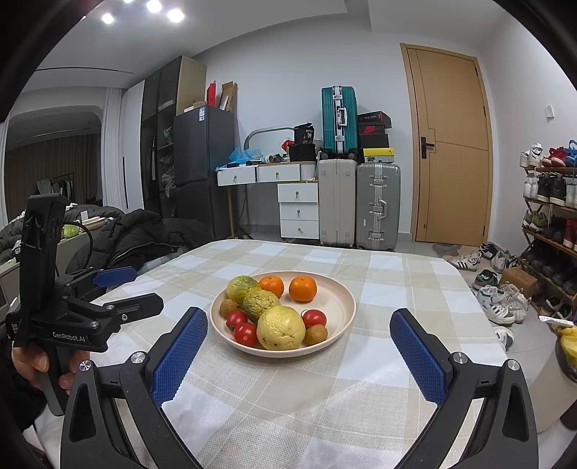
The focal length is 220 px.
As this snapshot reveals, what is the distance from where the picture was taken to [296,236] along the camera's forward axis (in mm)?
1893

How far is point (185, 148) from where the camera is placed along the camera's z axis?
6.084 feet

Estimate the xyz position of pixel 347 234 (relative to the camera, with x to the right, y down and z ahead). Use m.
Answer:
(0.384, -0.118, 1.741)

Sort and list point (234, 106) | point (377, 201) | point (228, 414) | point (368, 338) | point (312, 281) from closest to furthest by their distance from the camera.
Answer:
point (228, 414) < point (368, 338) < point (312, 281) < point (377, 201) < point (234, 106)

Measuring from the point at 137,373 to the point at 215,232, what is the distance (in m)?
2.162

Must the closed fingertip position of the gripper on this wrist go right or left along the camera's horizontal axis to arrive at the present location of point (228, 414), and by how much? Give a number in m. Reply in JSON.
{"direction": "left", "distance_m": 0.065}

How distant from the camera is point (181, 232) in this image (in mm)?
870

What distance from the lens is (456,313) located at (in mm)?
268

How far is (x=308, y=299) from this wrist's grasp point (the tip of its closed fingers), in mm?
196

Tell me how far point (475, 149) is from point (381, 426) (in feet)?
7.868

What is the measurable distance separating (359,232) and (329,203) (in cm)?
33.0

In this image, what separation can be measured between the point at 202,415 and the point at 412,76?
2.509 meters

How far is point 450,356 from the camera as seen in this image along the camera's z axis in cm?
6.1

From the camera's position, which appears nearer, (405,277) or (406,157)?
(405,277)

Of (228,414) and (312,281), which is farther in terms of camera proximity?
(312,281)

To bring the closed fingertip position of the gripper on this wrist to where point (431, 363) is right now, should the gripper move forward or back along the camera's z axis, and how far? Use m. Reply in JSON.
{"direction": "back", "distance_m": 0.068}

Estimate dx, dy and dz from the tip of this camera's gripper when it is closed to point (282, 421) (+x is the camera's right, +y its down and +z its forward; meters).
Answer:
(-0.015, 0.111, 0.019)

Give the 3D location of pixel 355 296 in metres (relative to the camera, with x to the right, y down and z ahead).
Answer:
(0.092, 0.076, 0.347)

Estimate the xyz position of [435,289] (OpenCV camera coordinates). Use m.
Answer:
(0.247, 0.072, 0.343)

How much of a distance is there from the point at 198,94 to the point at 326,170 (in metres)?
1.889

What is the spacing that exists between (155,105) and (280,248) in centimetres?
285.0

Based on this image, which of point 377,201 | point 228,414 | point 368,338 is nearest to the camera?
point 228,414

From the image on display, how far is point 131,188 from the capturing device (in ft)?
7.742

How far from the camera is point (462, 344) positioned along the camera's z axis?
0.672ft

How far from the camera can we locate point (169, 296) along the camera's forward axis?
1.129 ft

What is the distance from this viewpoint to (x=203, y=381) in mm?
185
